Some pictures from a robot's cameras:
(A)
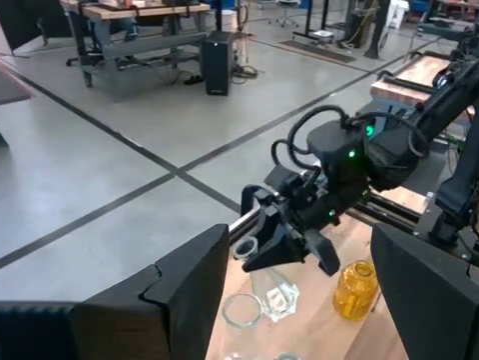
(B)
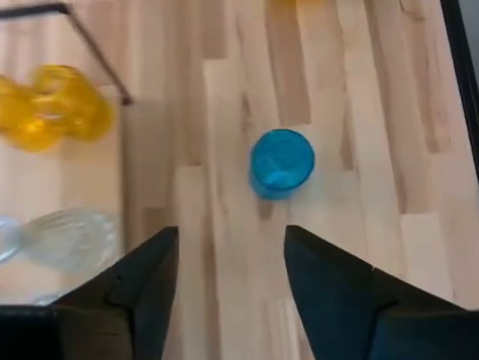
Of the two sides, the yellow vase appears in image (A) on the right.
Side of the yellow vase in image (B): left.
